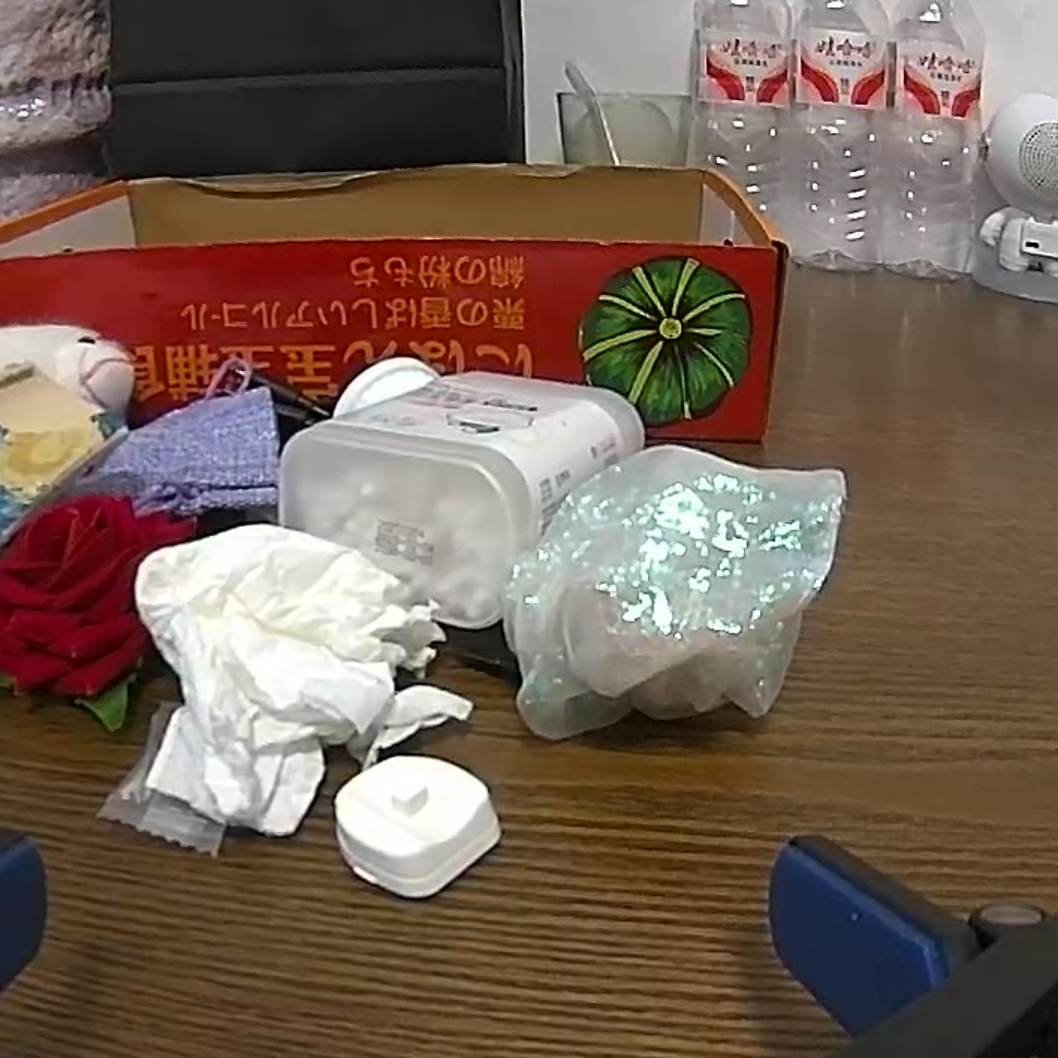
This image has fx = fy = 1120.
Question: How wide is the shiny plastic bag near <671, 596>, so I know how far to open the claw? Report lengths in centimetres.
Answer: Somewhere near 5.7 cm.

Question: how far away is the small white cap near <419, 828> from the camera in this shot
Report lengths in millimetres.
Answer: Looks like 191 mm.

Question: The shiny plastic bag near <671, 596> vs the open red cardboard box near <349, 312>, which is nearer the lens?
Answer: It looks like the shiny plastic bag is nearer.

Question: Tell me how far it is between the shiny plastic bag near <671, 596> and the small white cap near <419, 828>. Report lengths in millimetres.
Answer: 61 mm or so.

